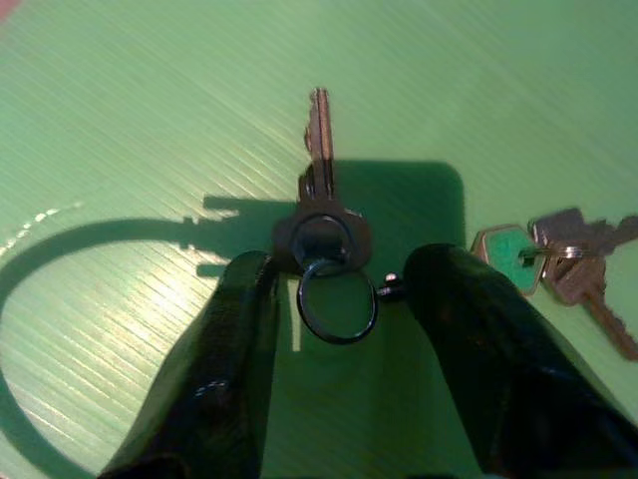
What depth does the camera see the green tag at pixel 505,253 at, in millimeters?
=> Around 113 mm.
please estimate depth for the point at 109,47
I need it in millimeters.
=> Maybe 113 mm.
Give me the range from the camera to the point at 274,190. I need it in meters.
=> 0.113 m, roughly.
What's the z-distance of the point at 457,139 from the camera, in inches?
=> 4.8 in.
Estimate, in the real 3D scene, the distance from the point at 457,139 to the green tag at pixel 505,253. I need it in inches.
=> Approximately 1.5 in.
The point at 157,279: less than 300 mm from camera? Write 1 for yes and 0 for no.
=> 1
